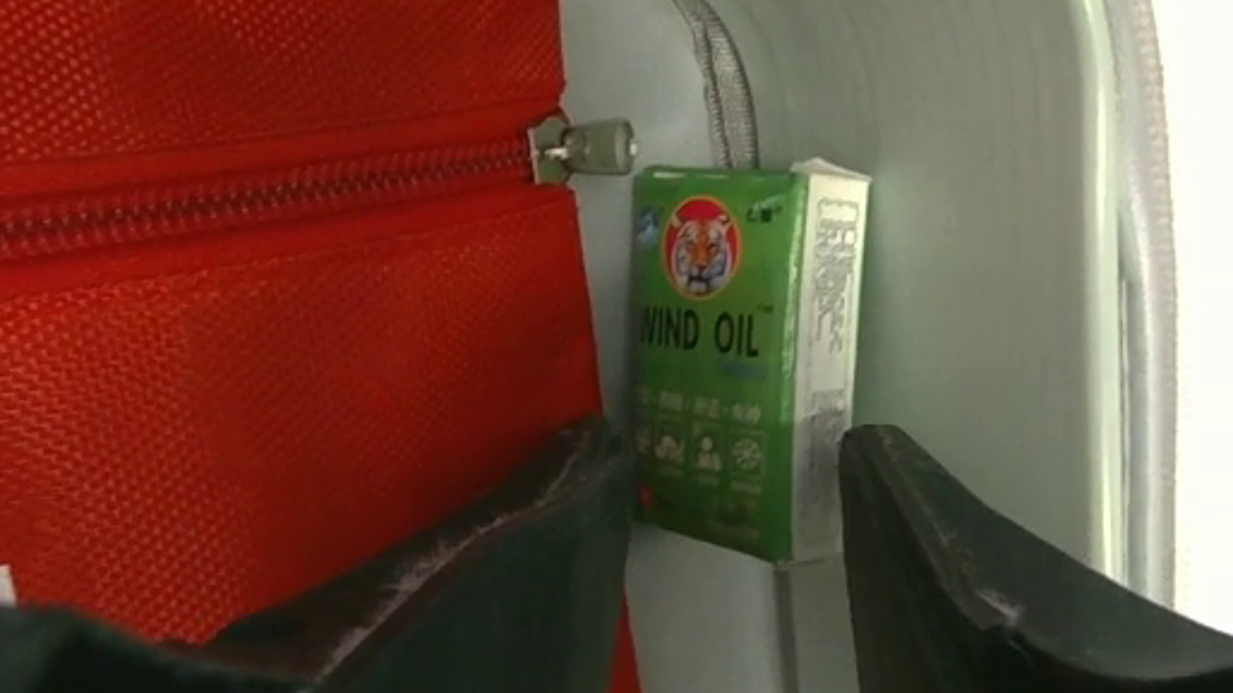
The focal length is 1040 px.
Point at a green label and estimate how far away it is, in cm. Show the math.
Pixel: (711, 217)
Endpoints: (708, 540), (720, 174)
Span in pixels = sqrt((720 - 708)^2 + (540 - 174)^2) = 366 px
Physical span: about 5.3 cm
Distance = focal length * physical span / span in pixels = 1040 * 5.3 / 366 = 15.1 cm
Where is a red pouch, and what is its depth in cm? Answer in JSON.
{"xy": [169, 334], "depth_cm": 10.9}
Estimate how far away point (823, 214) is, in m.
0.14
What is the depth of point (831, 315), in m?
0.14
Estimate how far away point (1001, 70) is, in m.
0.14
